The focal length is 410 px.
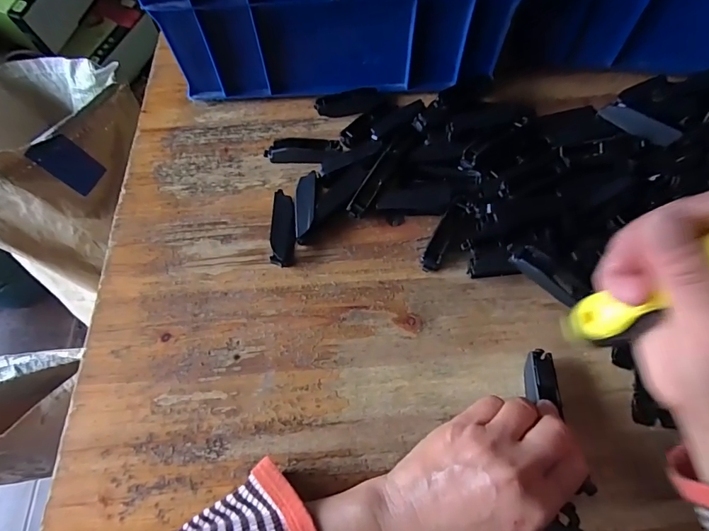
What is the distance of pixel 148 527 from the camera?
265mm

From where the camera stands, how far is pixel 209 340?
12.71 inches

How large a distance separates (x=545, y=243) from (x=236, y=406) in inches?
10.80

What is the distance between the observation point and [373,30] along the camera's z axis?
0.389 meters

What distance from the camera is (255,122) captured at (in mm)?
433

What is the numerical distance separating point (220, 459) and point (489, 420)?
0.595 feet

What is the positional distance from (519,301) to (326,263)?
161 millimetres

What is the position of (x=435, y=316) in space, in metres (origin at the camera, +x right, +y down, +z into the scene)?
(0.063, 0.040, 0.329)

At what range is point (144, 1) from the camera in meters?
0.349

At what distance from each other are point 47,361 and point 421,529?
478mm

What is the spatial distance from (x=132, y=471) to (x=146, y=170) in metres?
0.273

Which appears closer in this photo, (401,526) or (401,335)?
(401,526)

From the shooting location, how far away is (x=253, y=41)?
0.387m

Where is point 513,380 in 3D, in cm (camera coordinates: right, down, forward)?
(11.6, 8.4, 30.7)

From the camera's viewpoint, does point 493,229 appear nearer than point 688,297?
No

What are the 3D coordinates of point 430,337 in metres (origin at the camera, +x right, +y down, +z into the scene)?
(0.058, 0.056, 0.322)

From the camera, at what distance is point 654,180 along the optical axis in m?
0.362

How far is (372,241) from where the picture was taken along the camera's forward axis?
14.22 inches

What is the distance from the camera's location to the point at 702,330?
17.8cm

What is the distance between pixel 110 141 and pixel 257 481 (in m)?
0.549

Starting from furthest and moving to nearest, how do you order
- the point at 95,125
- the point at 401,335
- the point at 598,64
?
the point at 95,125 > the point at 598,64 > the point at 401,335

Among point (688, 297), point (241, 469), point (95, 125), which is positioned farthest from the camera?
point (95, 125)

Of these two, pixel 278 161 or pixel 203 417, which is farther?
pixel 278 161
